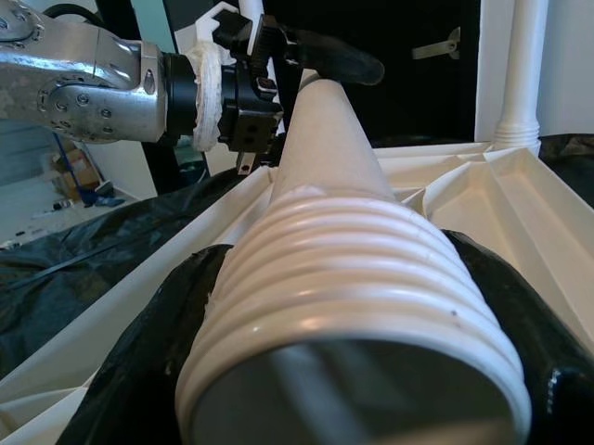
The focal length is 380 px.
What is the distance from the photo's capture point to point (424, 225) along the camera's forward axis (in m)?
0.069

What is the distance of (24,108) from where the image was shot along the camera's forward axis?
19.2cm

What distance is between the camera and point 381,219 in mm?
64

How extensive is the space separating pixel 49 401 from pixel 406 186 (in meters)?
0.410

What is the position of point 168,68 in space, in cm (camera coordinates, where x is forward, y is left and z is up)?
(21.6, 7.5, 8.6)

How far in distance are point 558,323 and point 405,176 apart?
1.436 ft

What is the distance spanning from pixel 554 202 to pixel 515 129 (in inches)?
7.02

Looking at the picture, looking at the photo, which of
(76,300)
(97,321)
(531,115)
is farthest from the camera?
(531,115)

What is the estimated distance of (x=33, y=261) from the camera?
16.98 inches

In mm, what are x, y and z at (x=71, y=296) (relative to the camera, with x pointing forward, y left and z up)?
(349, 212, -74)

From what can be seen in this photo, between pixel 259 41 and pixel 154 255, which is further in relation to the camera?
pixel 154 255

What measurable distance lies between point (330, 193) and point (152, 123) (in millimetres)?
177

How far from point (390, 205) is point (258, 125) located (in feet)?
0.603

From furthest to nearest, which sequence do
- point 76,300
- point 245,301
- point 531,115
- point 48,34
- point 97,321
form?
point 531,115 → point 76,300 → point 97,321 → point 48,34 → point 245,301

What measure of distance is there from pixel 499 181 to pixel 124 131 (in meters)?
0.371

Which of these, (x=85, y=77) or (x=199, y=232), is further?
(x=199, y=232)

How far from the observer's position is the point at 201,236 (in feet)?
1.227

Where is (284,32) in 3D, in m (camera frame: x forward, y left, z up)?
(0.229, 0.008, 0.113)

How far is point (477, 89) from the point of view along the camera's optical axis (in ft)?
2.265

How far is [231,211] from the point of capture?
41.9 centimetres

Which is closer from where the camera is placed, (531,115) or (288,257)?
(288,257)

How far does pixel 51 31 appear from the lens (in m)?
0.191

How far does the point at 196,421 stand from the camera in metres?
0.058
